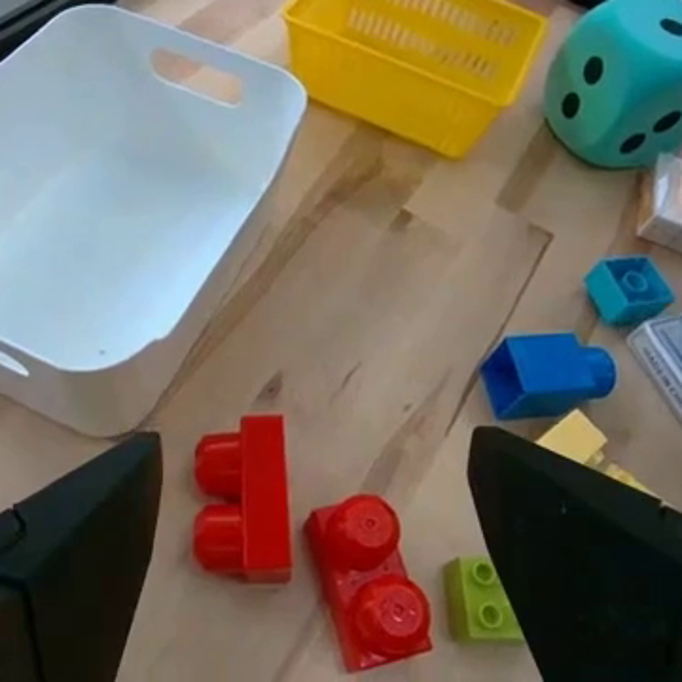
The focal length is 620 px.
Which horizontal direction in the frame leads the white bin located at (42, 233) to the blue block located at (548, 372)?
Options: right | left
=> right
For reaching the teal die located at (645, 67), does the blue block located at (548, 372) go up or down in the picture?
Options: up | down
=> up
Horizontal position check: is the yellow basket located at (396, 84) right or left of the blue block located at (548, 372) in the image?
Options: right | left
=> left
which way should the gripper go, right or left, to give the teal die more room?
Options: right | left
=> left
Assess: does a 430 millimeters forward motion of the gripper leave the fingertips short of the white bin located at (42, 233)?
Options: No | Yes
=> No
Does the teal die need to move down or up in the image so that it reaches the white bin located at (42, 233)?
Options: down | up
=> down
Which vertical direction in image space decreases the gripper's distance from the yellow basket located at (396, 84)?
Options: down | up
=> up
